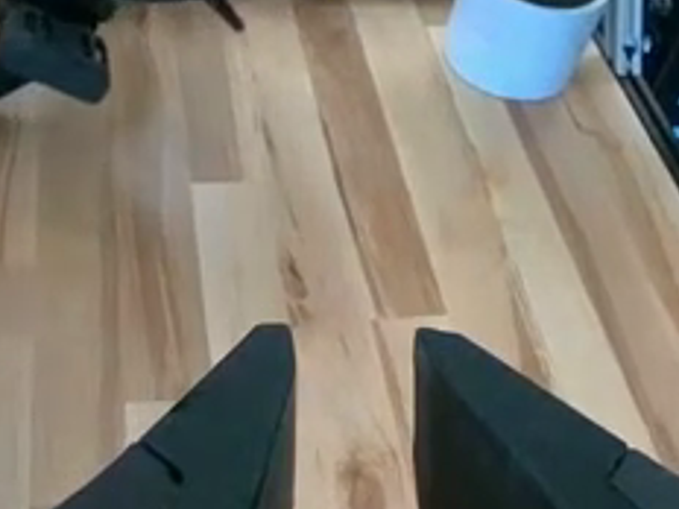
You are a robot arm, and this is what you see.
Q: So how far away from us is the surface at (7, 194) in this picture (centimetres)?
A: Approximately 53.3 centimetres.
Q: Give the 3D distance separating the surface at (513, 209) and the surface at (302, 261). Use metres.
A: Approximately 0.145 metres.
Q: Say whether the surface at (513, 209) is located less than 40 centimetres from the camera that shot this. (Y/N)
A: N.
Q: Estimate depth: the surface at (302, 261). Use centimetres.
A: Approximately 54.1 centimetres.
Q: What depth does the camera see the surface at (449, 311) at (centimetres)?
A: Approximately 53.6 centimetres.
